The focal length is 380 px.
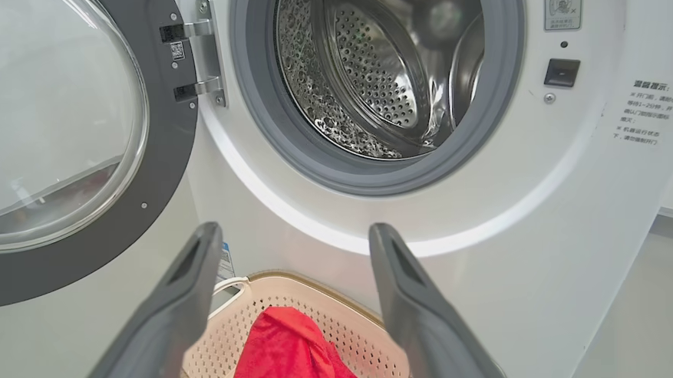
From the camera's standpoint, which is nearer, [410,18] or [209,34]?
[209,34]

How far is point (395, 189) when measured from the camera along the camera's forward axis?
0.43 meters

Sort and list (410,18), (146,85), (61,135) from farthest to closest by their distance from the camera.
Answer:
(410,18) → (146,85) → (61,135)

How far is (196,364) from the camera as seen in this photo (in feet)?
1.53

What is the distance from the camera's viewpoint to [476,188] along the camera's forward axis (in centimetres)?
39.2

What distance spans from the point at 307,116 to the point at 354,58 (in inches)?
10.30

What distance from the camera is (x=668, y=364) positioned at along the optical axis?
61.0 centimetres

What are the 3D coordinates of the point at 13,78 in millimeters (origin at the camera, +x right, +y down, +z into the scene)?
(-280, -98, 290)

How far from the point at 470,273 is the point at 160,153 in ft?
1.23

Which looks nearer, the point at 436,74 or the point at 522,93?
the point at 522,93

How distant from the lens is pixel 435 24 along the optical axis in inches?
26.68

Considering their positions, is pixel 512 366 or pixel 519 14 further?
pixel 512 366

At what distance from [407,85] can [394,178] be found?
0.37 meters

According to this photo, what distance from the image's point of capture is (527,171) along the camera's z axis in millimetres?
361

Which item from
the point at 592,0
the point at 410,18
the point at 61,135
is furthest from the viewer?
the point at 410,18

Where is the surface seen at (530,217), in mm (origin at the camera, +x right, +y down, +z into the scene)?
(170, 26, 361)

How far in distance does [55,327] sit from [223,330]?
370 mm

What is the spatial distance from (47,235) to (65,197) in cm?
4.5

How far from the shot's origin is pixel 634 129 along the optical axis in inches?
11.70

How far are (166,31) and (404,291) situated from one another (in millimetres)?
433

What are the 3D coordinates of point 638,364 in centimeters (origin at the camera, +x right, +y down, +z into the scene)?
(44.8, 26.3, 60.8)

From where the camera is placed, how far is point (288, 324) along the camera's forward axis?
0.41m

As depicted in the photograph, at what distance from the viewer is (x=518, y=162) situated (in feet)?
1.19
